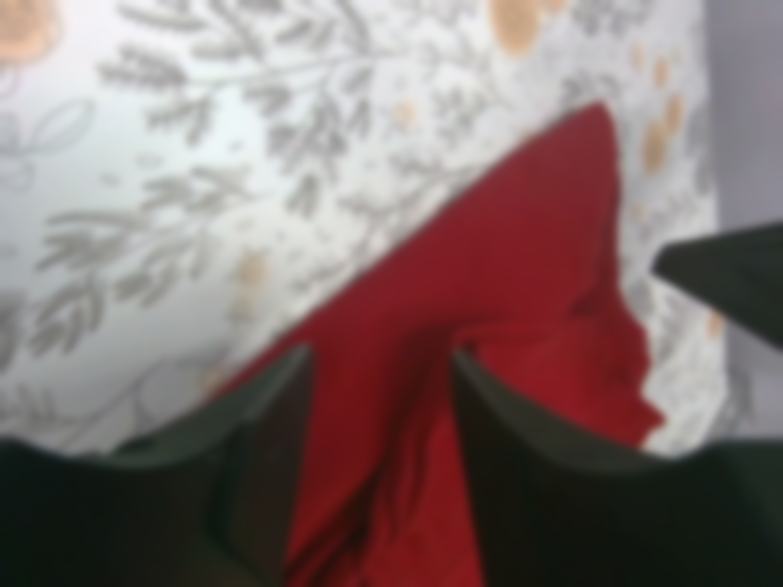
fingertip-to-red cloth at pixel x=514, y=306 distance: 4.8 inches
